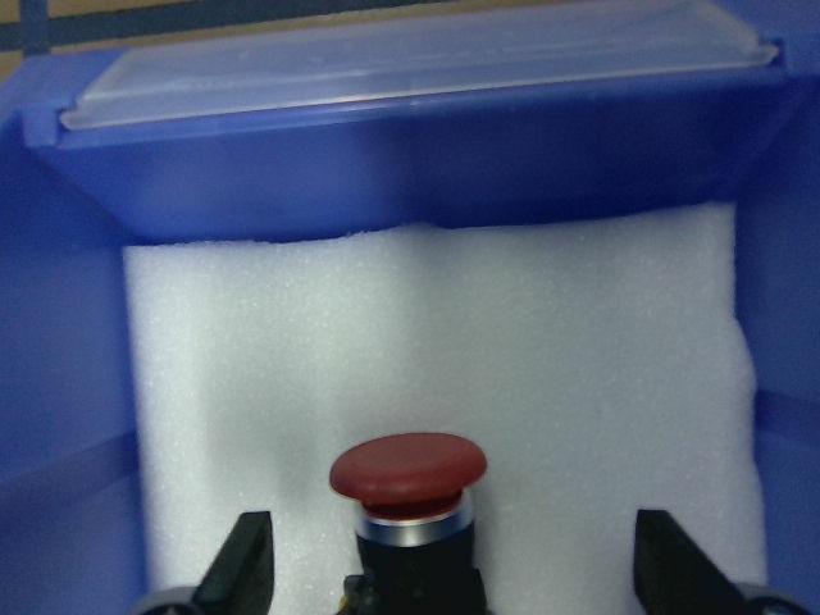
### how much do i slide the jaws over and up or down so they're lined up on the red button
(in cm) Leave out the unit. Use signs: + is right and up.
[-1.4, +2.3]

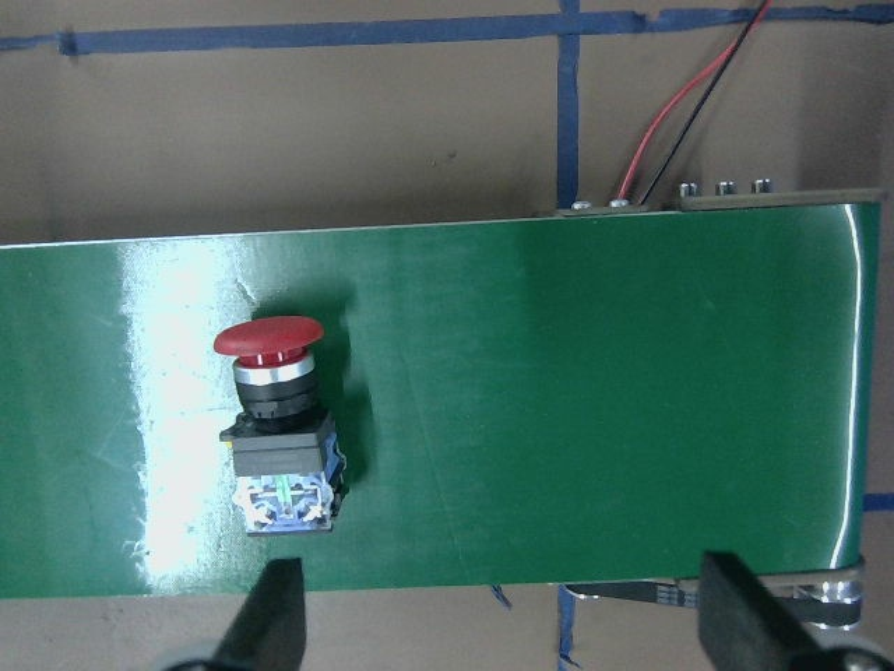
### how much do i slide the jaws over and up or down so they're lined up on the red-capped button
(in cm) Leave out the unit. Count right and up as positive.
[-7.6, +4.7]

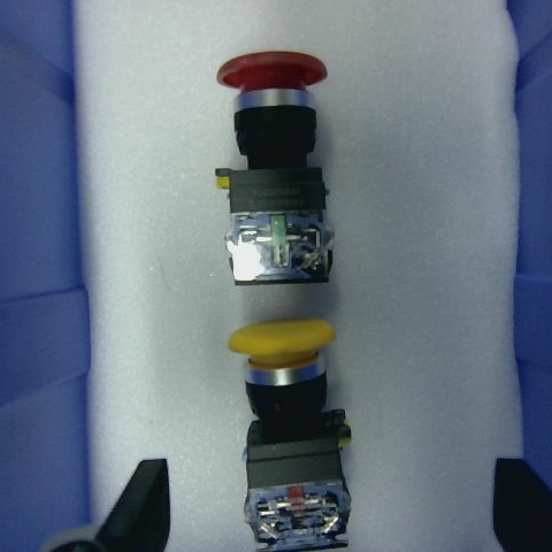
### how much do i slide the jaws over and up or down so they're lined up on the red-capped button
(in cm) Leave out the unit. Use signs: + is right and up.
[-2.2, +12.3]

